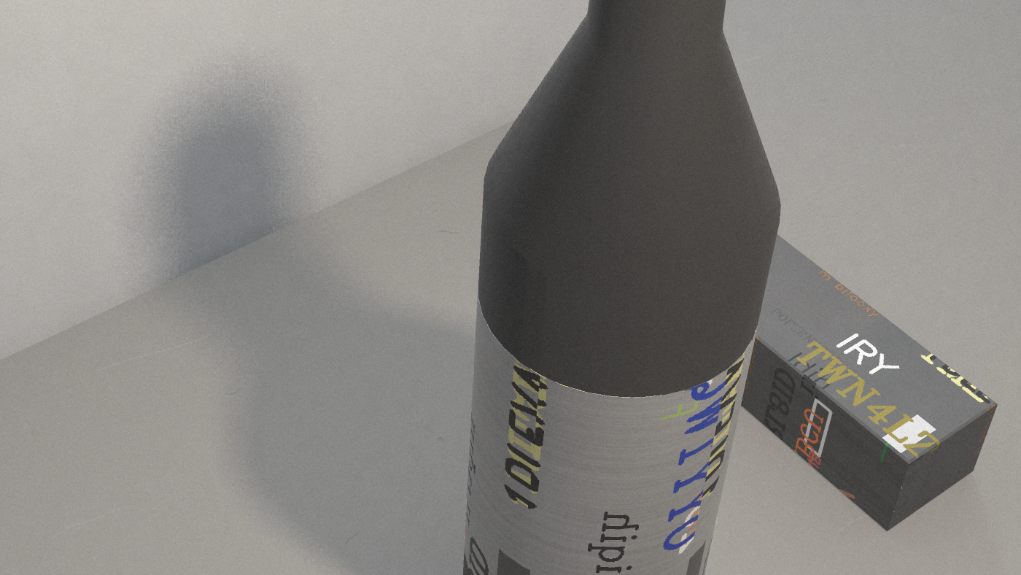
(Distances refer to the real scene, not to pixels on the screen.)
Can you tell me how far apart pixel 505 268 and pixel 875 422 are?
0.683 feet

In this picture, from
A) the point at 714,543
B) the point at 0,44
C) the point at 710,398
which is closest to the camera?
the point at 710,398

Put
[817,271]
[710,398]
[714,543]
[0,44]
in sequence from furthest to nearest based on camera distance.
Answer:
[817,271], [714,543], [0,44], [710,398]

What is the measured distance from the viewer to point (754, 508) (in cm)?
60.3

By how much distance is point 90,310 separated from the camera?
65.1 cm

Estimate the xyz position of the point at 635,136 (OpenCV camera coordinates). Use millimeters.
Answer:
(29, -35, 395)

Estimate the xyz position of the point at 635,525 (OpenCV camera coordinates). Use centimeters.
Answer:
(3.4, 6.5, 47.0)

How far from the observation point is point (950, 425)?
0.585 metres

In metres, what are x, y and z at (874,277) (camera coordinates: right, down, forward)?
(0.147, -0.004, 0.693)

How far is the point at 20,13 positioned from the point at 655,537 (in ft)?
0.869

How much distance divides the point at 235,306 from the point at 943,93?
0.344 meters

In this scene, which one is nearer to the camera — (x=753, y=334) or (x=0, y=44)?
(x=753, y=334)

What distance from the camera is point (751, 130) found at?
415 millimetres

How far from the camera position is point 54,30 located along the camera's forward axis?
1.852 ft

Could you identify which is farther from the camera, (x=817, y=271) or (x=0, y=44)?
(x=817, y=271)

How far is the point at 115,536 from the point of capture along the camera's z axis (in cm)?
57.9

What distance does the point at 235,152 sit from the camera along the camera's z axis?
2.141ft

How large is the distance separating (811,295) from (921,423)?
0.224 ft

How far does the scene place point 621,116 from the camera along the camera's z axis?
1.294 feet

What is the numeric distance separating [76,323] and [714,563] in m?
0.257

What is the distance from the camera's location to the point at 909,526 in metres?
0.600

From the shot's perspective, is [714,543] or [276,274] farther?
[276,274]

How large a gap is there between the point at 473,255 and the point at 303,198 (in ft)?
0.240
